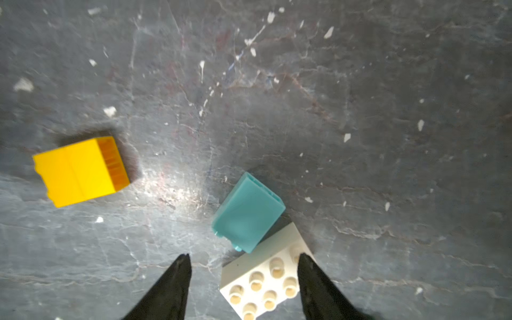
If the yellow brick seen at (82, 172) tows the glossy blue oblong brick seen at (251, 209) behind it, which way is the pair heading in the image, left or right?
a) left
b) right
a
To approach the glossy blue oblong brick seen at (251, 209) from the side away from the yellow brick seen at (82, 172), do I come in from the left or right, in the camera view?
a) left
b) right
b
